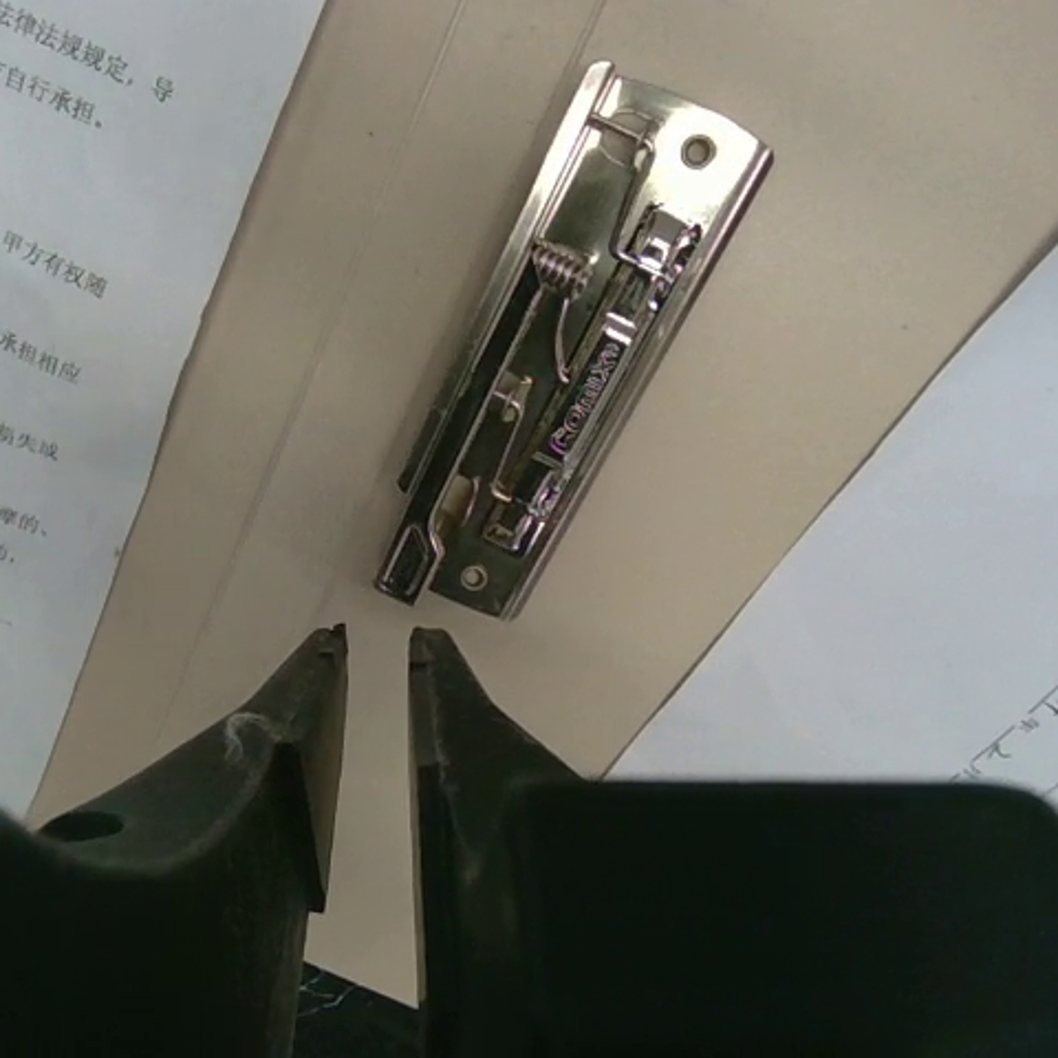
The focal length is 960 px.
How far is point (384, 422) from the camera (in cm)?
18.0
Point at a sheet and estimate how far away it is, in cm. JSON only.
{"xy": [1052, 618], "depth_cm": 18.0}
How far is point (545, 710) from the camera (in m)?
0.20
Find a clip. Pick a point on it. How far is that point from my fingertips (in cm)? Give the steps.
Where the fingertips would meet: pixel (369, 652), depth ~ 14.9 cm
Clip: pixel (655, 166), depth ~ 15.9 cm
Ahead = object depth - fingertip depth = 15.9 - 14.9 = 1.0 cm
Right of the fingertips ~ 4.7 cm
Down from the fingertips ~ -8.0 cm
Straight-line distance = sqrt(ahead**2 + right**2 + down**2) = sqrt(1.0**2 + 4.7**2 + (-8.0)**2) = 9.3 cm
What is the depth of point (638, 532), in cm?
18.3
